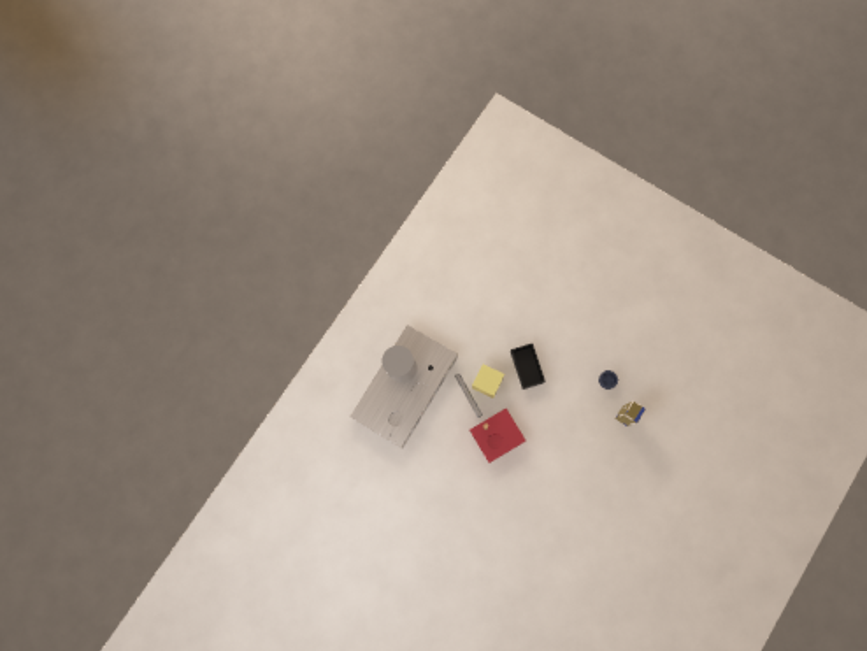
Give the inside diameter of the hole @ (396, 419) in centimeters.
2.5
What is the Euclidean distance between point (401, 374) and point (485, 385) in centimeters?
13.9
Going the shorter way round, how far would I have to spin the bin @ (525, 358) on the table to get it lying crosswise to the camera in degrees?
73
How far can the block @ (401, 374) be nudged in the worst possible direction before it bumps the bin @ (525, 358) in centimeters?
8.7
